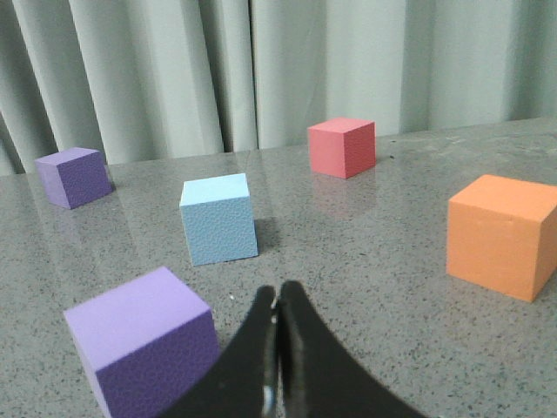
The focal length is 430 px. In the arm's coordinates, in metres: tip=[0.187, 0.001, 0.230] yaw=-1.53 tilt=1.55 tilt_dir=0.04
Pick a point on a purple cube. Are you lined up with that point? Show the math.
Purple cube: at (144, 335)
Spot straight below the gripper: below the image
Error right in the image ~ -0.076 m
Error up in the image ~ 0.075 m
Image right, in the arm's axes = (cos(yaw), sin(yaw)) = (cos(-1.53), sin(-1.53)) = (0.041, -0.999)
Image up, in the arm's axes = (-sin(yaw), cos(yaw)) = (0.999, 0.041)
Move = error right * image right + error up * image up = -0.076 * (0.041, -0.999) + 0.075 * (0.999, 0.041) = (0.072, 0.079) m
New position = tip + move = (0.187, 0.001) + (0.072, 0.079) = (0.259, 0.080) m
Distance to move = sqrt(0.072**2 + 0.079**2) = 0.107 m
Lined up (within 0.02 m)? 0.107 >= 0.02, so no
